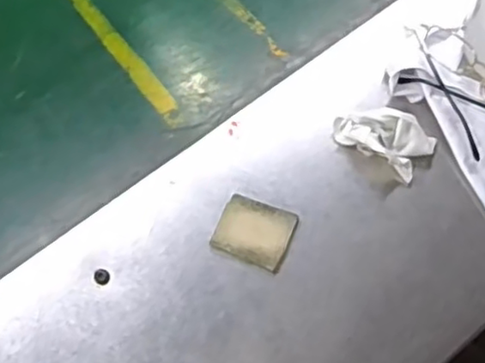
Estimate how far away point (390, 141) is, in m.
0.557
